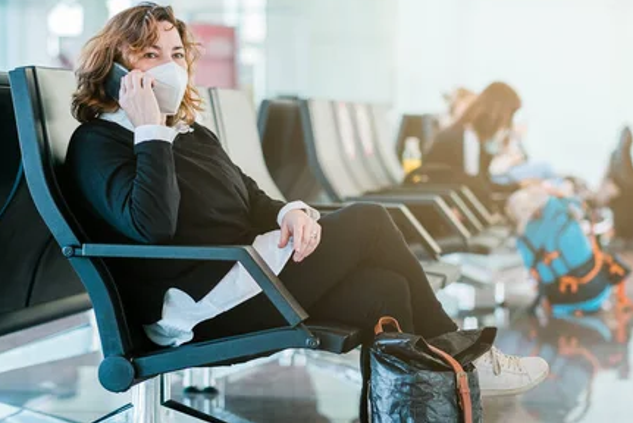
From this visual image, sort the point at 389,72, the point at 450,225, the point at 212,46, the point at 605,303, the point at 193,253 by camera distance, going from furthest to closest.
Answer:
the point at 389,72 > the point at 212,46 > the point at 605,303 > the point at 450,225 > the point at 193,253

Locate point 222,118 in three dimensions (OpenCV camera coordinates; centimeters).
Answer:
(-28, -27, 426)

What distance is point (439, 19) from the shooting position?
12.7 m

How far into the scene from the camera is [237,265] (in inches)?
115

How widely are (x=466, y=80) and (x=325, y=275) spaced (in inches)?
387

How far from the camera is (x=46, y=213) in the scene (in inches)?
114

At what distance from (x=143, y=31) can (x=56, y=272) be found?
883 mm

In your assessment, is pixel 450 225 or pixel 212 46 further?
pixel 212 46

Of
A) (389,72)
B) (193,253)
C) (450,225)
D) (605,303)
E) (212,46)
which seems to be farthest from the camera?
(389,72)

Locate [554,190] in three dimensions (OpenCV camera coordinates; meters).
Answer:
(1.10, -0.10, 6.73)

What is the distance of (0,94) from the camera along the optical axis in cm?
300

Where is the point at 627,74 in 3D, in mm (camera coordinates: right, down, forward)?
(2641, -1164, 12353)

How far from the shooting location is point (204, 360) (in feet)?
9.47

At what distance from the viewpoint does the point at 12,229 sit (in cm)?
325

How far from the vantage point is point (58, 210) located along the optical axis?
9.48 ft

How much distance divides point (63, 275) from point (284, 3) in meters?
9.24

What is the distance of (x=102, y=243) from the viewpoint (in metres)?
2.93

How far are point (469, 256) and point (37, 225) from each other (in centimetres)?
368

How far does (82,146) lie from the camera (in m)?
2.97

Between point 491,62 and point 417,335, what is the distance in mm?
9886

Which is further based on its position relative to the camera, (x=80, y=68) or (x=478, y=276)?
(x=478, y=276)

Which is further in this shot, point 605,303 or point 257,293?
point 605,303

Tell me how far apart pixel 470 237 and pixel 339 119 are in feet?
2.35
